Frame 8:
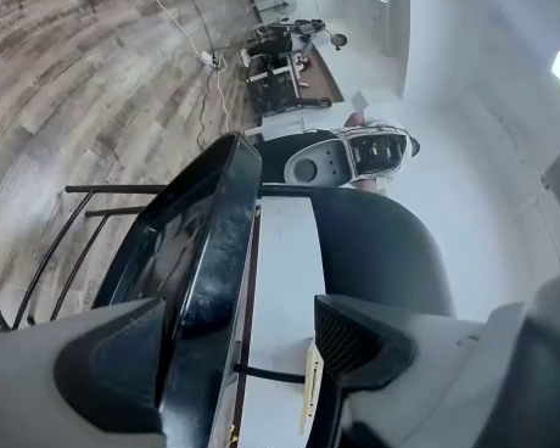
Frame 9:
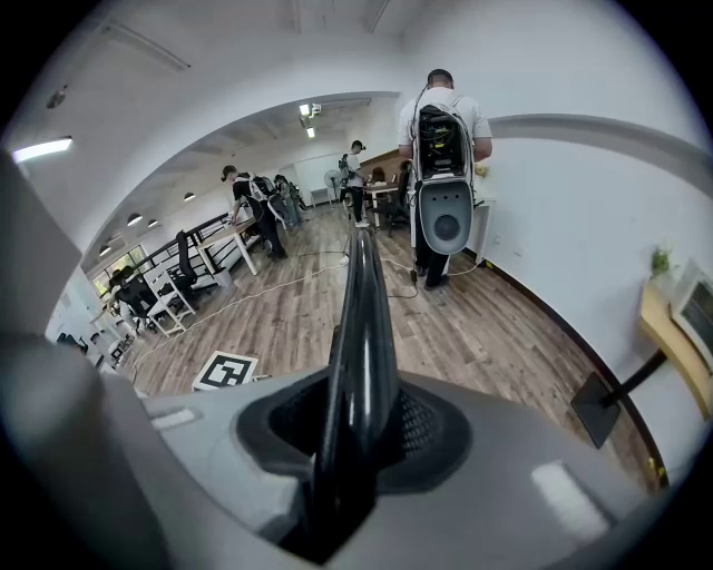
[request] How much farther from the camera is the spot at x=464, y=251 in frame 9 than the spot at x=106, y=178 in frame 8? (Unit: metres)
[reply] 1.48 m
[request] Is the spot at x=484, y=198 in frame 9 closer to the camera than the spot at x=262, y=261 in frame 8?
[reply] yes
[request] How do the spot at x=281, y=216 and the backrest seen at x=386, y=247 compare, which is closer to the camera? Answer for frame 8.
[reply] the backrest seen at x=386, y=247
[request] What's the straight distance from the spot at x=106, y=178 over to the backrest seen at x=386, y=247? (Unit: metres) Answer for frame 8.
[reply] 0.93 m
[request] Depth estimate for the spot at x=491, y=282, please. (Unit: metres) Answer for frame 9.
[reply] 1.47 m
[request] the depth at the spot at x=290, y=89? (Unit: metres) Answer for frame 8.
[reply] 2.61 m
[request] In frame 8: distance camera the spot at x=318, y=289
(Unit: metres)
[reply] 1.82 m
